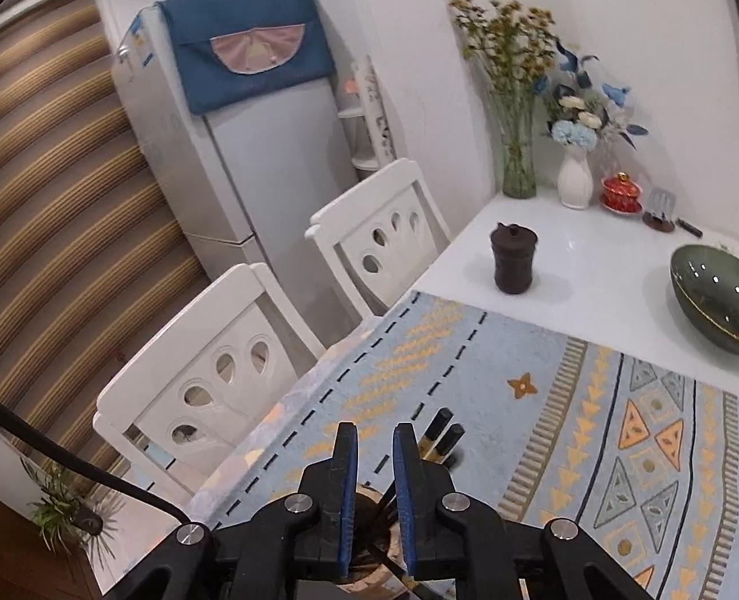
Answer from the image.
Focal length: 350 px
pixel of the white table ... x=594, y=260
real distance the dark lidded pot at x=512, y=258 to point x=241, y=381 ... 18.7 in
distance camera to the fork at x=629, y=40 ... Fork not visible
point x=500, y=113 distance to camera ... 29.6 in
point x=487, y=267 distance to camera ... 25.3 in
